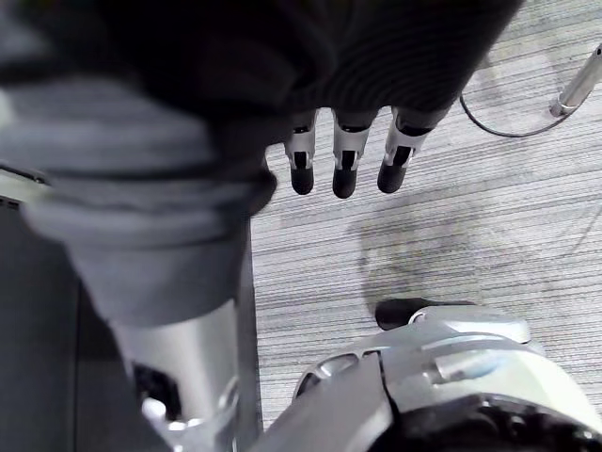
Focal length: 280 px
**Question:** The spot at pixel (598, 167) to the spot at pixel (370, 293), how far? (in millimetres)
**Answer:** 485 mm

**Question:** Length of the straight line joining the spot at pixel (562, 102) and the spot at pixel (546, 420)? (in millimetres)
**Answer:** Roughly 685 mm in a straight line.

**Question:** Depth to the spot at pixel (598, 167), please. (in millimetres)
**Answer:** About 519 mm from the camera.

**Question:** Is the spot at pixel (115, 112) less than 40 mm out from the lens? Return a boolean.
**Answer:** false

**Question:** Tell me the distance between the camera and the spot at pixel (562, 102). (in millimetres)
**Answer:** Estimated at 519 mm.

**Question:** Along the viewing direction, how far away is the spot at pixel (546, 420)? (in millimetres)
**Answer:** Its depth is about 79 mm.

